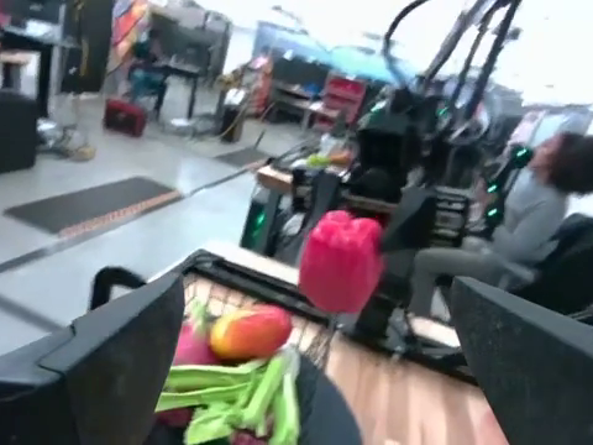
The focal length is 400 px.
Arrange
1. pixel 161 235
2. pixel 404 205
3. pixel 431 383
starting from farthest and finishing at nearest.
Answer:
pixel 161 235 → pixel 431 383 → pixel 404 205

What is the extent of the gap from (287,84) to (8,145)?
3459mm

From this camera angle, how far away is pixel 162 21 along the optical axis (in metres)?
5.052

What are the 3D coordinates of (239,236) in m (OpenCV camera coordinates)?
(-0.457, 0.113, 3.164)

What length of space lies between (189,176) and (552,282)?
136.11 inches

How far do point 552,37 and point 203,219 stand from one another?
4323 mm

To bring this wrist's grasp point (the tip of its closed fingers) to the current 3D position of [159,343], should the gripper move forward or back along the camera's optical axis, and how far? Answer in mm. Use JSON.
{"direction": "back", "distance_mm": 21}

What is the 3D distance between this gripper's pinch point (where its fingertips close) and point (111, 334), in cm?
5.7

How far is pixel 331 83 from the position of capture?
5.361 m

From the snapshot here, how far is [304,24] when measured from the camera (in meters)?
5.187

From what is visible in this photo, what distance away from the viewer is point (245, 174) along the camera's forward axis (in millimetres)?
4808

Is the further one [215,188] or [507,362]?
[215,188]

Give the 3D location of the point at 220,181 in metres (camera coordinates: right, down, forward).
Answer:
(-0.838, -0.455, 4.396)

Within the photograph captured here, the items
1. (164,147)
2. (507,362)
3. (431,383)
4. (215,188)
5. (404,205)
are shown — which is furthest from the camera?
(164,147)

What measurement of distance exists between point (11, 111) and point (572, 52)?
18.140ft

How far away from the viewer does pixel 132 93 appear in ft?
17.406

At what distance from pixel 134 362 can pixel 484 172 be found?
402mm

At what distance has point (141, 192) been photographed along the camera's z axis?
11.341 feet

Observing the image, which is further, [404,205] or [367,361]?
[367,361]

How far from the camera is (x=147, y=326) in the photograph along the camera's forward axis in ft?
0.270

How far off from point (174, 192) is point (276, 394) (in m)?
3.502

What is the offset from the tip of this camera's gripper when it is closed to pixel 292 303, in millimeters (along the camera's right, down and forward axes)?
(-17, 131, 639)

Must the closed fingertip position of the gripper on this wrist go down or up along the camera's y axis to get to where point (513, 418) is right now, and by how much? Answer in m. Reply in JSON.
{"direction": "down", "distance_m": 0.021}

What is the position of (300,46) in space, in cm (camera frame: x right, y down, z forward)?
(5.4, -231.8, 527.1)

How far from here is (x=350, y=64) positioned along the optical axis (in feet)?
17.250

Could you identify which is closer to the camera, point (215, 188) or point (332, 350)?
point (332, 350)

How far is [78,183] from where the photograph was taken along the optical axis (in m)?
3.258
